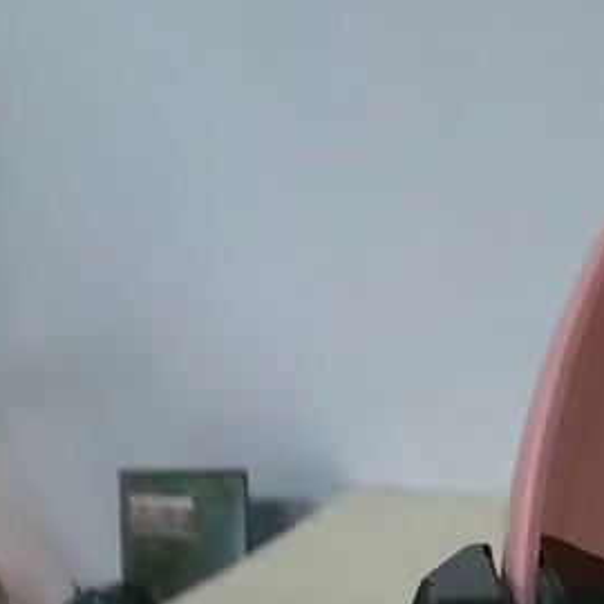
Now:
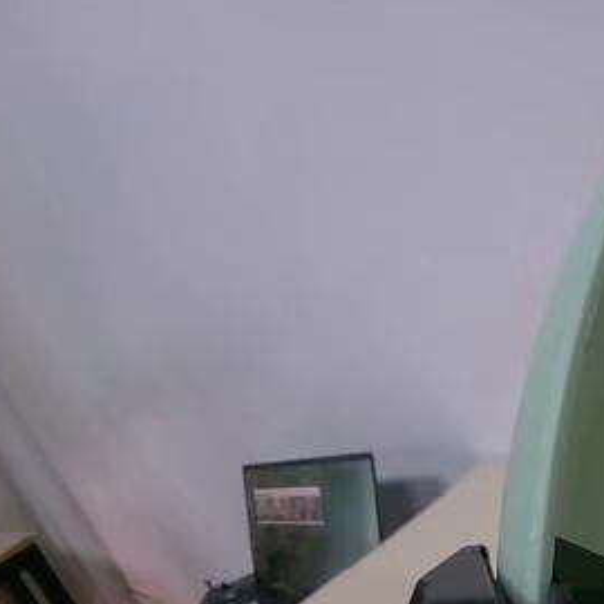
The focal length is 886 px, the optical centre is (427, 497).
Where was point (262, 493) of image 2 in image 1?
[137, 500]
